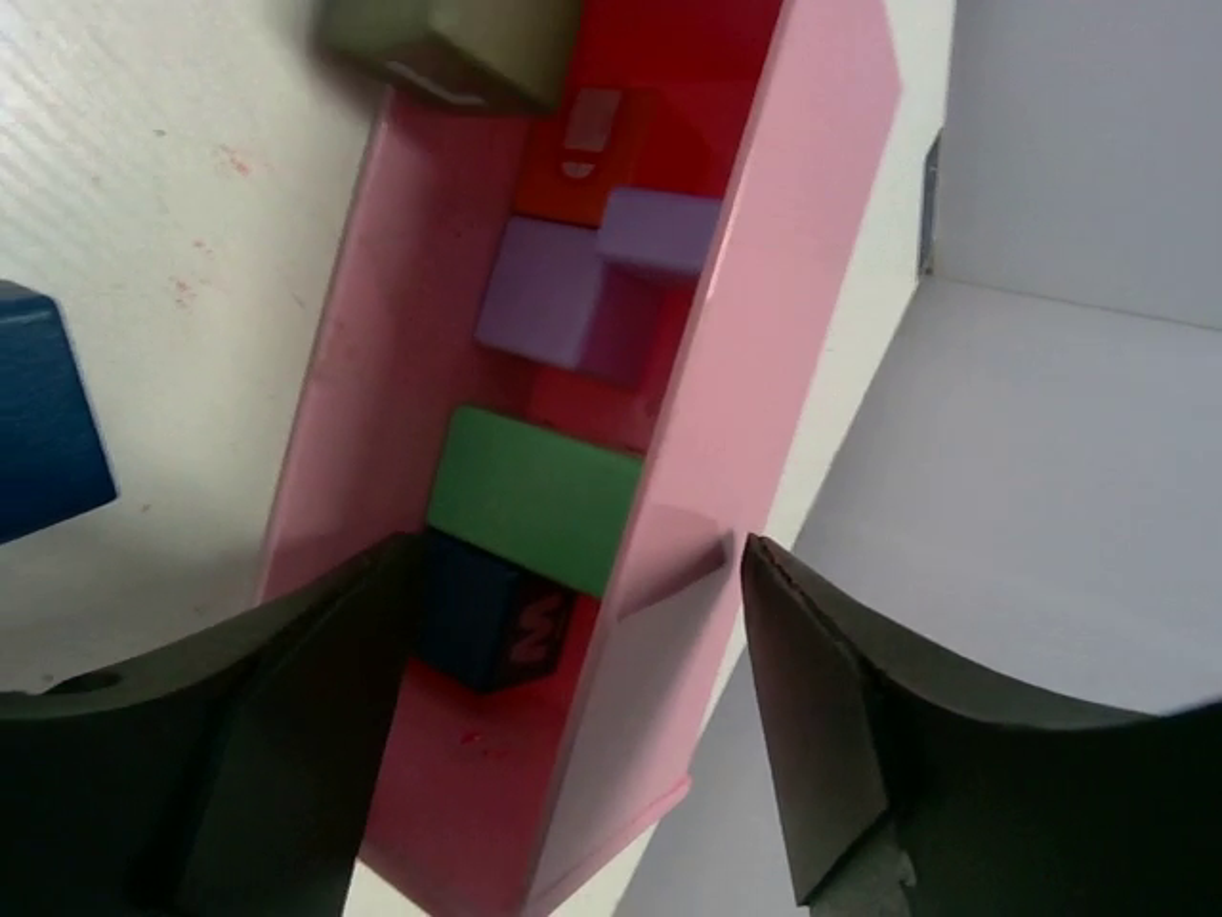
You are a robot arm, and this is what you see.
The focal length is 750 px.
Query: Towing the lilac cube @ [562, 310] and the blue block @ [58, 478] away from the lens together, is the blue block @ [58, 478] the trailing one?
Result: yes
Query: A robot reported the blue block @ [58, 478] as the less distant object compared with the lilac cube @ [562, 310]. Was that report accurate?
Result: yes
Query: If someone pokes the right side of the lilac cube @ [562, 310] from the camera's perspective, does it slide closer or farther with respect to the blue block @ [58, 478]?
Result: closer
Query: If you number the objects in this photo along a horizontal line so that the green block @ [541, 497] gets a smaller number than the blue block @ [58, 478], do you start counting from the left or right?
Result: right
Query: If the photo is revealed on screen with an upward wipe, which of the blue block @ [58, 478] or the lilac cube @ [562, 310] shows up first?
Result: the blue block
